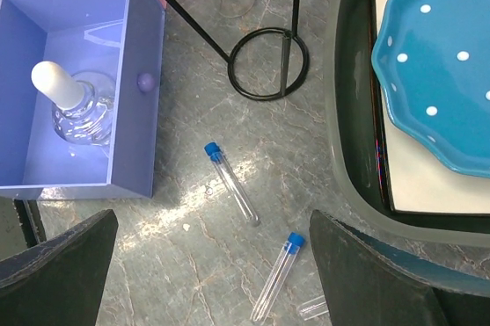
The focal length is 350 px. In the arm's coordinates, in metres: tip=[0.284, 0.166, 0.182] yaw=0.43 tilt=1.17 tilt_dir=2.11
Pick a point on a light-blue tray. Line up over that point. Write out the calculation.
Light-blue tray: pixel (435, 54)
Where the gripper would land: (262, 249)
Offset right in the image ≈ 0.145 m
Offset up in the image ≈ 0.136 m
Image right, in the arm's axes = (cos(yaw), sin(yaw)) = (cos(0.43), sin(0.43)) = (0.909, 0.417)
Image up, in the arm's axes = (-sin(yaw), cos(yaw)) = (-0.417, 0.909)
Move = offset right × image right + offset up × image up = 0.145 × (0.909, 0.417) + 0.136 × (-0.417, 0.909) = (0.075, 0.184) m
Target = tip + move = (0.284, 0.166) + (0.075, 0.184) = (0.359, 0.350) m
Length of the move = √(0.075² + 0.184²) = 0.199 m
Lined up before moving (within 0.02 m)? 0.199 ≥ 0.02, so no
